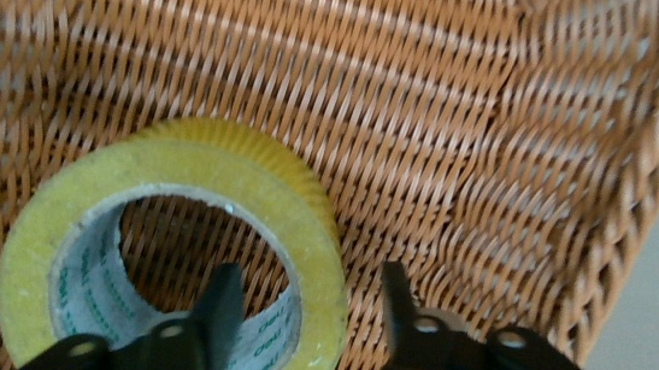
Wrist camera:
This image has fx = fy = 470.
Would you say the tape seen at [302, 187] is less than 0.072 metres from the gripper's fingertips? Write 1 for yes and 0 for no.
1
